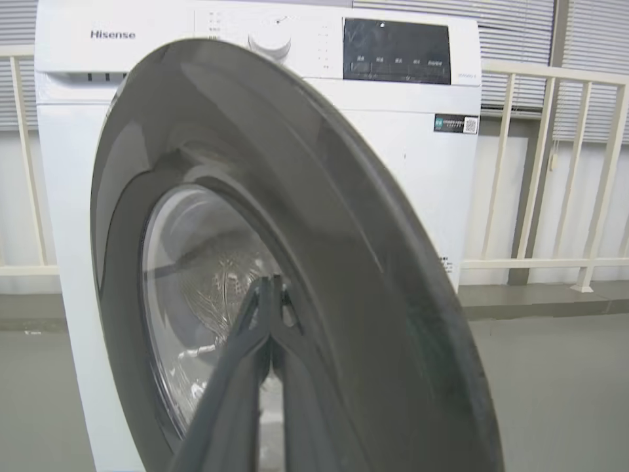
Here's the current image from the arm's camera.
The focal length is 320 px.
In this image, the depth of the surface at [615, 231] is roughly 1.58 m.
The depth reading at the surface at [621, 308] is 1.55 m.
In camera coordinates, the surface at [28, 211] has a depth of 1.05 m.
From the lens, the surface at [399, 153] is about 0.47 m away.
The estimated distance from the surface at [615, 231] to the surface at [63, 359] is 2.34 m.
